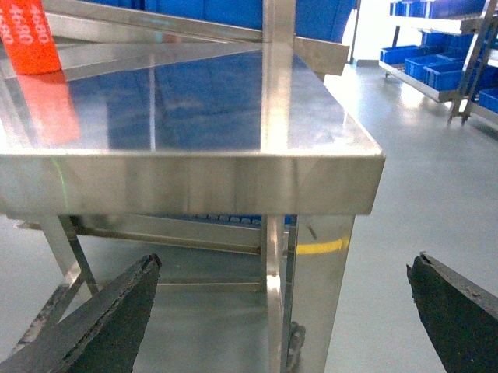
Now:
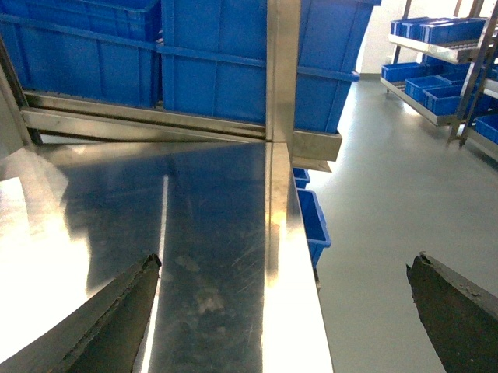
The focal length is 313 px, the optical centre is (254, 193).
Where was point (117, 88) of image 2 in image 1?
out of view
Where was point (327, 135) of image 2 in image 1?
[332, 43]
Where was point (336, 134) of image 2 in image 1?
[342, 44]
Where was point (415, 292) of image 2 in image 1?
on the gripper
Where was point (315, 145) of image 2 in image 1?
[319, 55]
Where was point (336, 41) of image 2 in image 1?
out of view
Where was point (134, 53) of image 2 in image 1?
out of view
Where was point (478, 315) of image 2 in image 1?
on the gripper
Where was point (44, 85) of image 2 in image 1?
out of view
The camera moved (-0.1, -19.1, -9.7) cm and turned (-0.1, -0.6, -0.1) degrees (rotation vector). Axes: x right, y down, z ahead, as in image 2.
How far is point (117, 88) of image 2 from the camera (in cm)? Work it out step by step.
In image 1: out of view, so can't triangulate
Depth by eye ≈ 81.3 cm
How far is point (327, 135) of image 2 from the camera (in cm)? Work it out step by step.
In image 1: (332, 43)
Lens distortion: small
Corrected for the turn = (332, 43) rotated by (0.1, 0.6, 0.1) degrees = (336, 42)
Disparity in y = 42 - 135 = -93 px
Pixels from centre = 42 - 193 = -151 px
Depth = (focal length * move down - pixels from centre * move ahead) / disparity = (313 * (-19.1) - (-151) * (-9.7)) / (-93) = (-5978.3 - 1464.7) / (-93) = -7443 / (-93) = 80.0 cm
